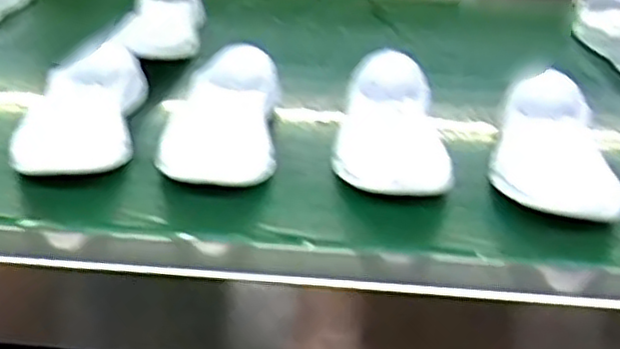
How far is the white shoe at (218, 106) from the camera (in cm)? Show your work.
Edge pixels: (236, 43), (236, 187)
Real span across the line of sight ≈ 12.8 cm
Span in the image = 187 - 43 = 144 px
Focal length ≈ 720 px
Distance from the camera = focal length · real span / span in the image = 720 · 12.8 / 144 = 64.0 cm
